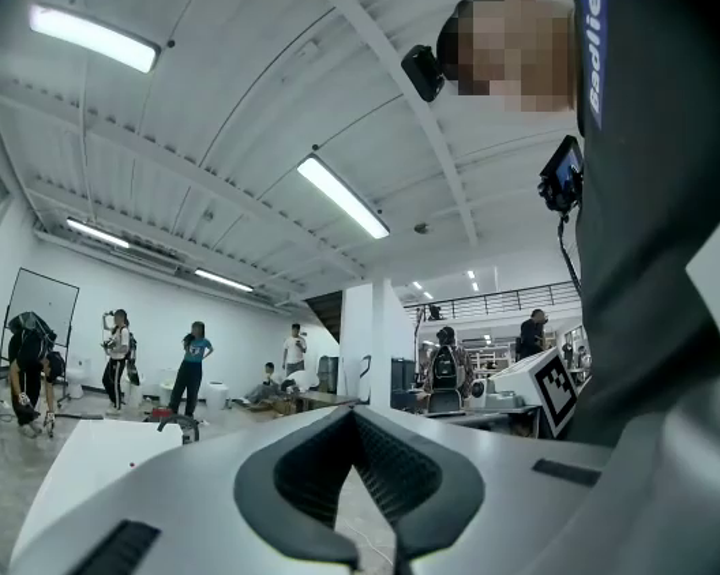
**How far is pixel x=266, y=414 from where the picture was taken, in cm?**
368.3 cm, roughly.

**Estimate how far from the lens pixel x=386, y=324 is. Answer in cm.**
Roughly 323.8 cm.

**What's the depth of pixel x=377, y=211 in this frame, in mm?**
2489 mm, roughly.

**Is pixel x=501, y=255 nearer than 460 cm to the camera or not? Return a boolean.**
True

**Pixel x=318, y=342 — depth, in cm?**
Approximately 605.5 cm.

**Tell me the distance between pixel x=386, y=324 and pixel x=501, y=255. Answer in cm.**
It's about 196.7 cm.

